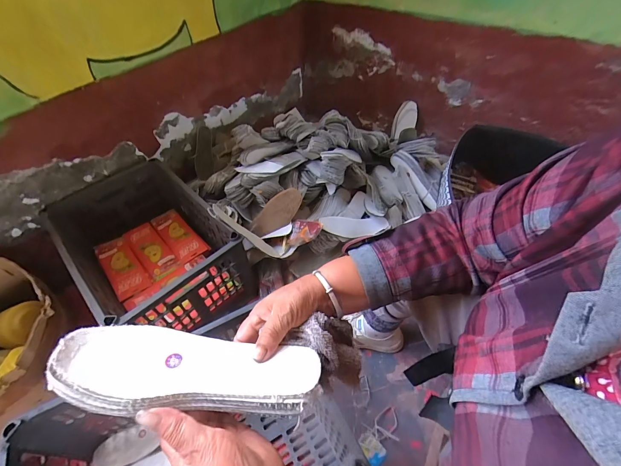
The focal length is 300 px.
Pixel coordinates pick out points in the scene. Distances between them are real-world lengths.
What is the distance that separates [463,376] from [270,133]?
0.887 metres

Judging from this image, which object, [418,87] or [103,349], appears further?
[418,87]

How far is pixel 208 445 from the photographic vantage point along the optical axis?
235 mm

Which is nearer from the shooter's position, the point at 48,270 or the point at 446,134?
the point at 48,270

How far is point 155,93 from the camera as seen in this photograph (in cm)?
97.3

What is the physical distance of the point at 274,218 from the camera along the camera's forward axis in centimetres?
86.5

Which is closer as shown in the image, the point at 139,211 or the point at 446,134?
the point at 139,211

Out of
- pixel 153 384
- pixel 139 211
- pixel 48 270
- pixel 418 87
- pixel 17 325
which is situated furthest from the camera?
pixel 418 87

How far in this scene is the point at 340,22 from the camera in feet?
4.380

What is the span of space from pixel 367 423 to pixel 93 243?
37.69 inches

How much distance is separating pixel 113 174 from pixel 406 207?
3.062 ft

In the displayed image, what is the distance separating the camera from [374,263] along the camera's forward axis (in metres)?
0.350

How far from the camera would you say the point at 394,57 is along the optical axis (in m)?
1.182

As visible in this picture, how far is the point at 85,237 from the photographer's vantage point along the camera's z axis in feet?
3.075

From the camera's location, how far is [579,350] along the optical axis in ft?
0.527

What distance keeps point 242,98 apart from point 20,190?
827 mm

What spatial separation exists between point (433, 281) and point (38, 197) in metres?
1.016

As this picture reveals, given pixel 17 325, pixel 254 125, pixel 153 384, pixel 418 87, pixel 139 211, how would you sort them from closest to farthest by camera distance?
1. pixel 153 384
2. pixel 17 325
3. pixel 139 211
4. pixel 418 87
5. pixel 254 125

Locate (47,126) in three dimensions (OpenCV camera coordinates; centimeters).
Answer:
(-68.7, -27.9, 77.6)

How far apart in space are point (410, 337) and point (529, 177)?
26.00 inches

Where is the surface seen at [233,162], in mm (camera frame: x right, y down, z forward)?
(-270, -246, 1046)

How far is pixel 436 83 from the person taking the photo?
113.9cm

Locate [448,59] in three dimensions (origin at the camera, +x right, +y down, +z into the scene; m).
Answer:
(0.492, -0.621, 1.065)
